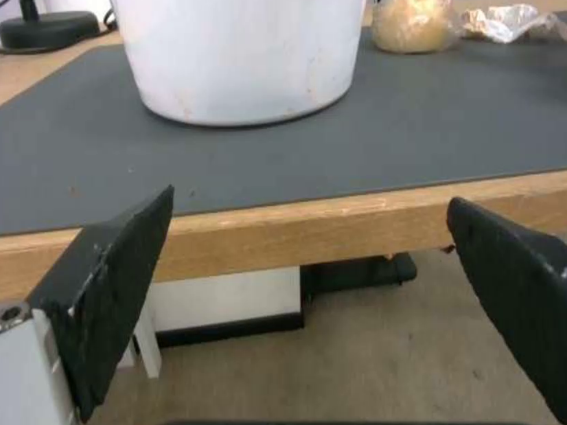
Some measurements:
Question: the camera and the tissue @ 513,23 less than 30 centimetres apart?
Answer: no

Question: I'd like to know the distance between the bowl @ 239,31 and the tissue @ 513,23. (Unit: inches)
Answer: 14.9 inches

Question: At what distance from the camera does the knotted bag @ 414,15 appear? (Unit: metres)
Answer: 0.349 metres

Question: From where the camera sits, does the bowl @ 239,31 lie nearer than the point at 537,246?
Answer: no

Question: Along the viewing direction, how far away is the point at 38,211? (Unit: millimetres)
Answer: 169 millimetres

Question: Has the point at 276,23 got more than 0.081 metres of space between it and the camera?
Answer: yes

